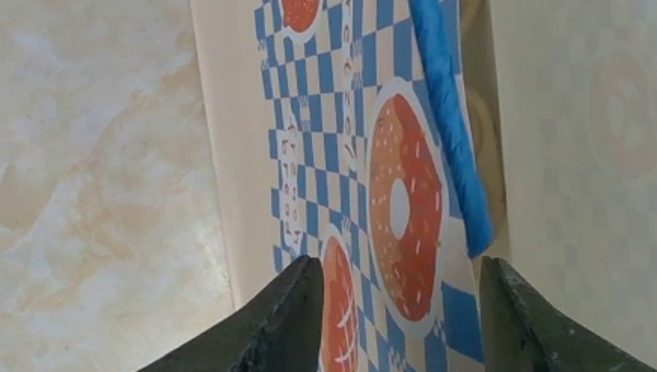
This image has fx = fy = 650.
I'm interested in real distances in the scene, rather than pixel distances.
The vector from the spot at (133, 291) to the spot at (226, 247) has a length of 5.4 centimeters.
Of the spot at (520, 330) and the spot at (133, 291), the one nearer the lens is the spot at (520, 330).
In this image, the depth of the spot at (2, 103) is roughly 33.9 centimeters.
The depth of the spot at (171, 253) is 36.6 centimeters.
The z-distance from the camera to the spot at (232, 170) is 36.8 centimeters.
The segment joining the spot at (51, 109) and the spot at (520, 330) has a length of 30.6 centimeters.
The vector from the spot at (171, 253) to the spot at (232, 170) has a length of 5.6 centimeters.
